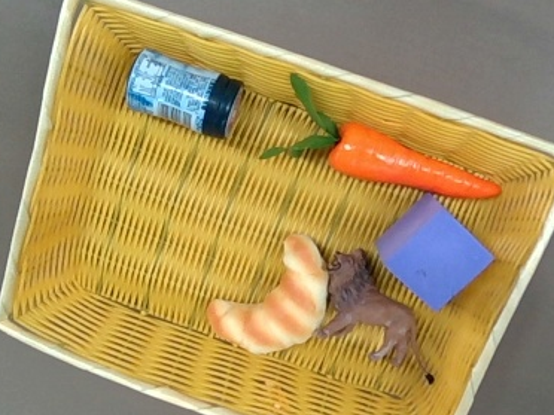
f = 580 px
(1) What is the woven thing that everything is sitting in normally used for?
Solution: Holding or carrying things
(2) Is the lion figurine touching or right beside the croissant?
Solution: Yes, it is.
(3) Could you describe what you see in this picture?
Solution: A yellow woven basket with a pale rim sits on a plain grayish surface. Inside it are a small container with a dark lid, an orange carrot with green leaves, a purple block, a croissant and a brown lion figurine.
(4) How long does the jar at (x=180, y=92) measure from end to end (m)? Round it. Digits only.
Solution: 0.08
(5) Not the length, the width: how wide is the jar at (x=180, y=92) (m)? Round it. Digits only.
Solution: 0.05
